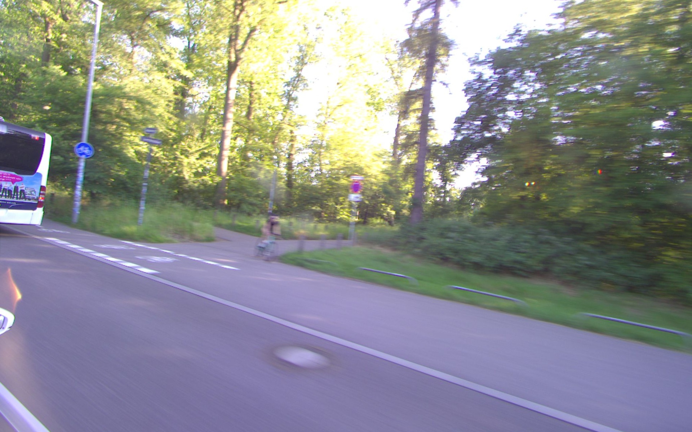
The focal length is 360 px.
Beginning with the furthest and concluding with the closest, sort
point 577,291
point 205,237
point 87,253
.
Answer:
point 205,237 > point 577,291 > point 87,253

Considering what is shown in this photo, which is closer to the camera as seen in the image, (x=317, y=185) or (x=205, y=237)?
(x=205, y=237)

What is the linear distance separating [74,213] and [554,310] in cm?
1858

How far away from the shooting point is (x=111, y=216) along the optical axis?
550 inches

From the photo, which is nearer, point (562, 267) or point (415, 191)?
point (562, 267)

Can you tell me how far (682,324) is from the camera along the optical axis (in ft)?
29.9

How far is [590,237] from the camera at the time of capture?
12.4 metres

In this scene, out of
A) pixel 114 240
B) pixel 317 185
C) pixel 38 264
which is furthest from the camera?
pixel 317 185

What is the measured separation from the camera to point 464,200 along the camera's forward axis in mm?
22226

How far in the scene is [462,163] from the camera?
21.1 m

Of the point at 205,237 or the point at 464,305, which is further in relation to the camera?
the point at 205,237

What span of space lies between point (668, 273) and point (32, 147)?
58.1 ft

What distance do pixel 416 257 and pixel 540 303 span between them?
217 inches

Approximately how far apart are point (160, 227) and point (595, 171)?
52.5 feet

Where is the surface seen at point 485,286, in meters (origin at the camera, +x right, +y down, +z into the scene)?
(4.54, 1.93, 11.69)

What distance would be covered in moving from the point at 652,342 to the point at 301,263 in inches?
352

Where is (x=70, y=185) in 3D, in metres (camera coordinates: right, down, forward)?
(-11.35, -1.56, 14.56)

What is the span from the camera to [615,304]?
10404 mm

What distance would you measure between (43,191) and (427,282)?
432 inches

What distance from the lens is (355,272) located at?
1091cm

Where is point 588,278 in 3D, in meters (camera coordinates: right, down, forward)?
(7.86, 1.66, 11.59)

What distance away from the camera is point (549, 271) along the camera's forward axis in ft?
41.9

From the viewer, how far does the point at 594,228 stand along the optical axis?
41.7 feet
